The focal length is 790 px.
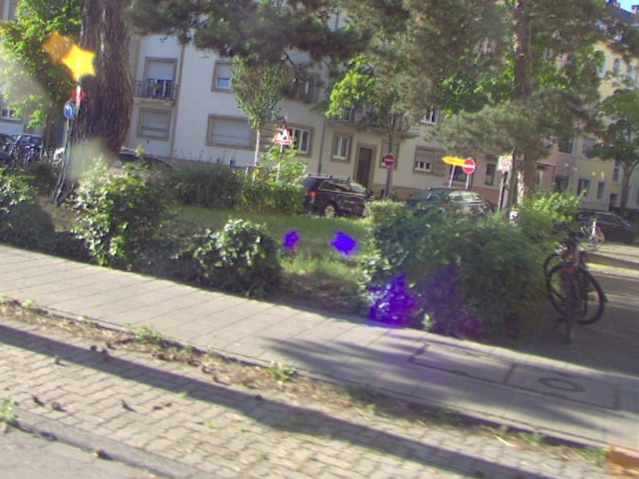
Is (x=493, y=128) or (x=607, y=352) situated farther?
(x=493, y=128)

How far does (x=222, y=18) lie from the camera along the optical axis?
11367mm

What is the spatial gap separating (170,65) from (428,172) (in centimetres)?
1903

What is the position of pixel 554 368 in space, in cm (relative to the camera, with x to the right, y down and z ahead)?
(190, 101, 711)

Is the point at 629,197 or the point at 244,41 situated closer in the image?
the point at 244,41

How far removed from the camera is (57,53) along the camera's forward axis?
32519 mm

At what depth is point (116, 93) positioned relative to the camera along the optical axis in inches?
502

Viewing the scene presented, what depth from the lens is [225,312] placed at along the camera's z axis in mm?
7581

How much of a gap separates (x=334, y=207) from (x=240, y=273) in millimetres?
17875

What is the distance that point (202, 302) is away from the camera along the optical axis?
7937 millimetres

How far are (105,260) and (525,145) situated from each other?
51.5ft

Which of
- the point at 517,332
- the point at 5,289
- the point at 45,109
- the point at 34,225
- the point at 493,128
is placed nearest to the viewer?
the point at 5,289

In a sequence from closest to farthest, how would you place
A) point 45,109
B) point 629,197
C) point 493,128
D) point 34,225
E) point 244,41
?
point 34,225
point 244,41
point 493,128
point 45,109
point 629,197

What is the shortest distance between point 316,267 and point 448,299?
2.54 metres

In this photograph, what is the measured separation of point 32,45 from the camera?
3291cm

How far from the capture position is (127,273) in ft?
29.4

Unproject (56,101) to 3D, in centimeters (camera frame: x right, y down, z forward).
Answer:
(-1207, -611, 3471)

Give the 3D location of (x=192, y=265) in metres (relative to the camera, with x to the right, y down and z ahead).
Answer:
(-1.43, 0.28, 8.79)

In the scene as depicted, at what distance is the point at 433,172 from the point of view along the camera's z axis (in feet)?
181

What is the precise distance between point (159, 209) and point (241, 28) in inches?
133

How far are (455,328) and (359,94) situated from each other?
33.5m

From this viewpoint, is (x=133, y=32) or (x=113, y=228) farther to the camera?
(x=133, y=32)

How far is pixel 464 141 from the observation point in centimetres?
2420
